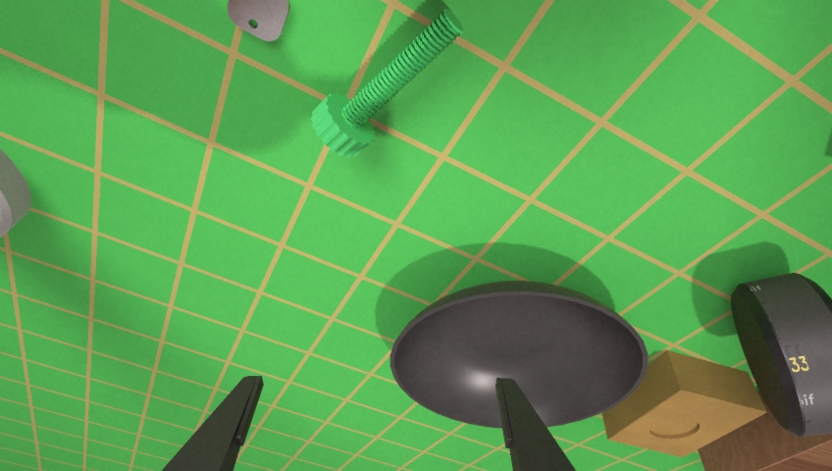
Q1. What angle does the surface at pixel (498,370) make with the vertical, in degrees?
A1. 63 deg

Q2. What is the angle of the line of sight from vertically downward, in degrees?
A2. 44 deg

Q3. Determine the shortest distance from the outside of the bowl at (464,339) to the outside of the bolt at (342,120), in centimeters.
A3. 9.9 cm

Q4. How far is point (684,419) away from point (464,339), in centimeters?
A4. 17.6 cm

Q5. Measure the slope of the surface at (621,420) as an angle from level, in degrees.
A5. 90 deg

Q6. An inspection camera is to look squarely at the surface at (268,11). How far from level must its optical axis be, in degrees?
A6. 90 deg

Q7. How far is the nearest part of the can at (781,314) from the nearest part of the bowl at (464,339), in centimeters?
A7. 5.5 cm

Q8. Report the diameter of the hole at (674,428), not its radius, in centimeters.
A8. 3.5 cm

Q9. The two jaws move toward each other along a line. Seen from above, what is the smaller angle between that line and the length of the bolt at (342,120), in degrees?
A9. 46 deg

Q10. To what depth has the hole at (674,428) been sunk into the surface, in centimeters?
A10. 0.3 cm

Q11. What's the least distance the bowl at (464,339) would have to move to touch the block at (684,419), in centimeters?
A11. 3.3 cm

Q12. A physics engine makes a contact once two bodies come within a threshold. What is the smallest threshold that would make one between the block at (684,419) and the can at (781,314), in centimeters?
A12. 3.5 cm

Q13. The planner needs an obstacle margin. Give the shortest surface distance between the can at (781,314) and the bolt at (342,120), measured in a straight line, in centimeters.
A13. 21.0 cm

